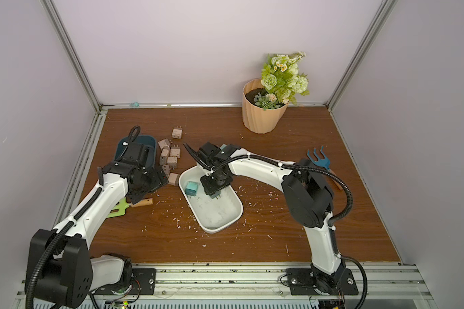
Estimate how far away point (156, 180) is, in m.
0.770
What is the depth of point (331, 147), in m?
1.088
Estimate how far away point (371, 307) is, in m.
0.693
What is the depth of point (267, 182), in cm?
59.8
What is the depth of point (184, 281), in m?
0.766
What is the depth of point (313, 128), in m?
1.127
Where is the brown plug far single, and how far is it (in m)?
(176, 132), 1.108 m
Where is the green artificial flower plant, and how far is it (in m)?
(282, 82), 0.934 m
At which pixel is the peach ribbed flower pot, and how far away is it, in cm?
(256, 119), 103.4 cm
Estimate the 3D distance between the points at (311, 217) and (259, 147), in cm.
59.5
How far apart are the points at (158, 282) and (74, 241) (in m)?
0.462
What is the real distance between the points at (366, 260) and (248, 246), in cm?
38.2
